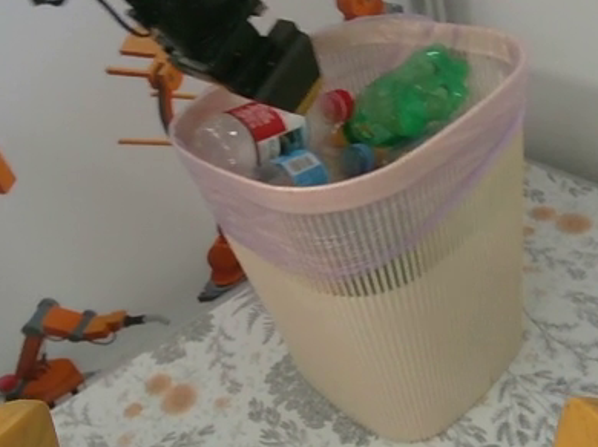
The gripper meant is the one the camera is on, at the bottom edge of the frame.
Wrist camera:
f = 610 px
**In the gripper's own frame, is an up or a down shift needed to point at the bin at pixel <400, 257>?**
Move the gripper down.

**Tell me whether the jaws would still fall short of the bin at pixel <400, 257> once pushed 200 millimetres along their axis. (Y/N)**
Y

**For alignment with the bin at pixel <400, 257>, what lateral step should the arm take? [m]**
It comes to 0.065 metres right.

